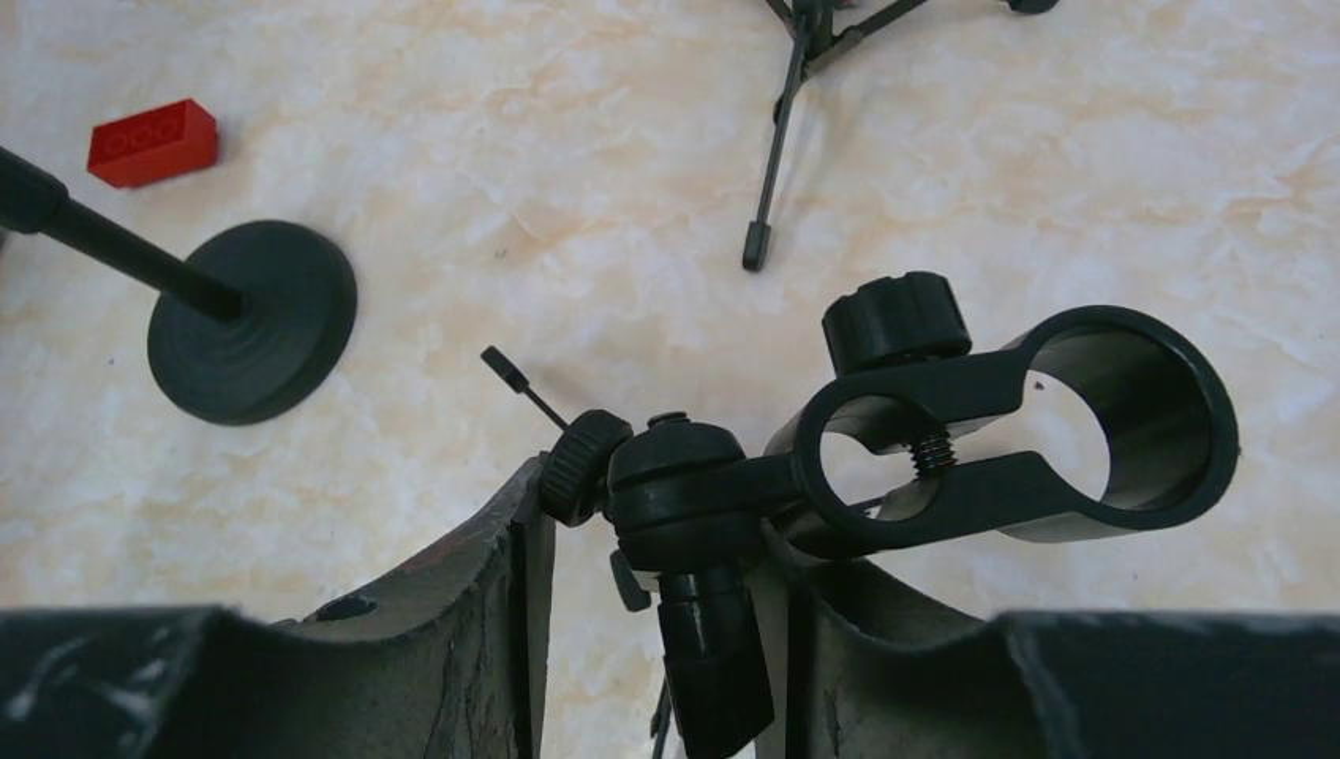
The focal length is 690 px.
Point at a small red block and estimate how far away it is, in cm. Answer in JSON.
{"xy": [150, 146], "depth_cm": 38.1}
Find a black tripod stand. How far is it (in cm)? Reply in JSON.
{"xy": [820, 46], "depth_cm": 31.3}
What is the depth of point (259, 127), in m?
0.399
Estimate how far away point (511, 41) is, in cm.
38.3
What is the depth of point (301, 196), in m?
0.375
